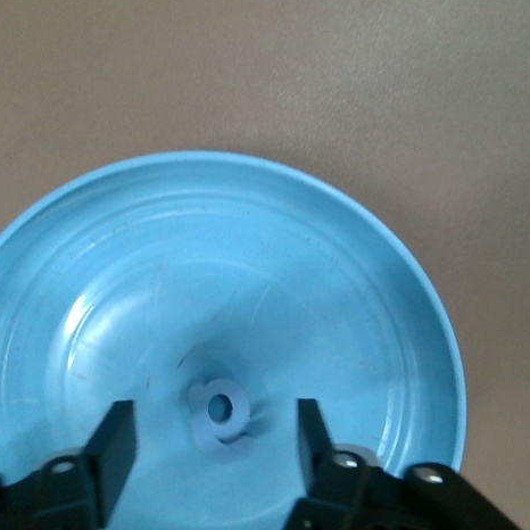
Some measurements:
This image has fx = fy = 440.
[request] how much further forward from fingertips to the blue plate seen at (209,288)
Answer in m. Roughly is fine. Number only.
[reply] 0.02
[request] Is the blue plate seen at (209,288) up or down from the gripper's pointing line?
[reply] up
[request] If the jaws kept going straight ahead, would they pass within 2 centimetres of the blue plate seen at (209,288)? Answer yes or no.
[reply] No.
